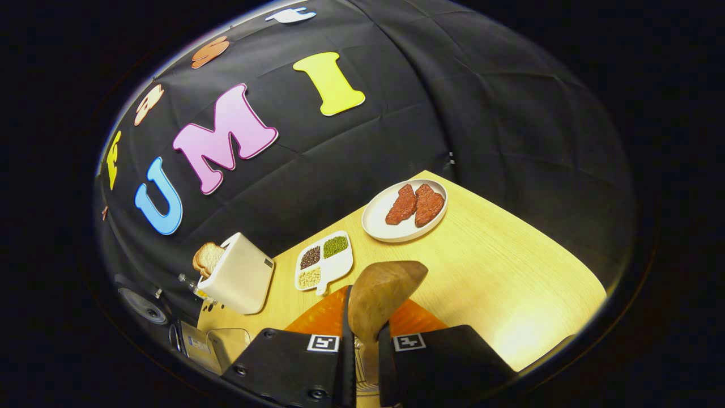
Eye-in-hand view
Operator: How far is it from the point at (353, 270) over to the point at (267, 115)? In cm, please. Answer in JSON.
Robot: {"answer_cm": 58.0}
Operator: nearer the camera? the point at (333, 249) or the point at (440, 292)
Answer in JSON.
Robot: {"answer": "point at (440, 292)"}
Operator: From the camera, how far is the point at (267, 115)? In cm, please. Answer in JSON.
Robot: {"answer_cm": 46.5}
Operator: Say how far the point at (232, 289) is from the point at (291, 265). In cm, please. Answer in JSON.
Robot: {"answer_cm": 19.1}
